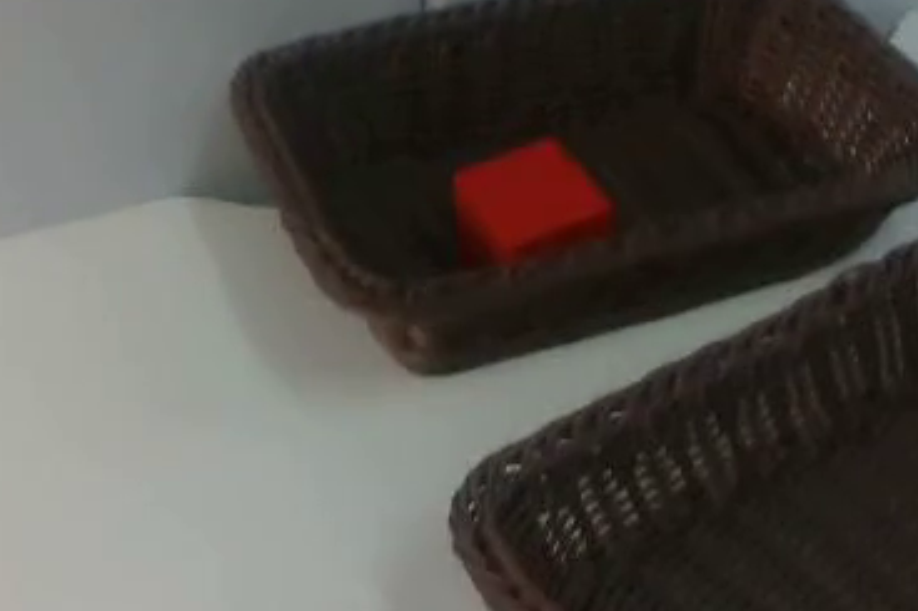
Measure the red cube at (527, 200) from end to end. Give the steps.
Actual size ≈ 6.0 cm
Opposite edges: (456, 223), (595, 179)
Size in the image = √((595 − 456)² + (223 − 179)²) = 146 px
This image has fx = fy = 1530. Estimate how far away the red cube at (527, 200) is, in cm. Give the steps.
Depth = focal length × actual size / size in the image = 1530 × 6.0 / 146 = 62.9 cm
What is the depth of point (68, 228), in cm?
71.5
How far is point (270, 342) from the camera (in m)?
0.656
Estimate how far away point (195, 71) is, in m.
0.690
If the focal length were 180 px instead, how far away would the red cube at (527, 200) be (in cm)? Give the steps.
Depth = focal length × actual size / size in the image = 180 × 6.0 / 146 = 7.4 cm
